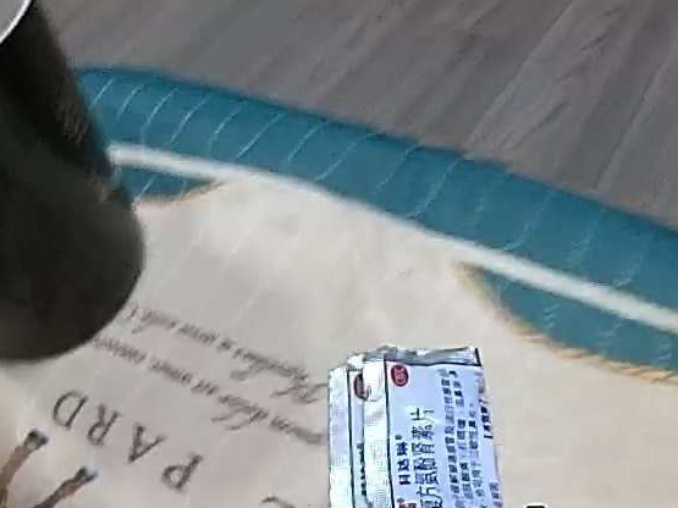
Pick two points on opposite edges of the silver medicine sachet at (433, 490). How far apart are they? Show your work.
Actual size ≈ 3.0 cm
Endpoints: (329, 495), (501, 487)
Size in the image = √((501 - 329)² + (495 - 487)²) = 172 px
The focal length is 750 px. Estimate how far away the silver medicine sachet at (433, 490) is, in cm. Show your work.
Depth = focal length × actual size / size in the image = 750 × 3.0 / 172 = 13.1 cm
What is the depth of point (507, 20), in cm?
73.2
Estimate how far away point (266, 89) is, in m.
0.69
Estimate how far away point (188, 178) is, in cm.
28.0
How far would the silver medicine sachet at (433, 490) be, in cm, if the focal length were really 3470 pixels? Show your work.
Depth = focal length × actual size / size in the image = 3470 × 3.0 / 172 = 60.5 cm
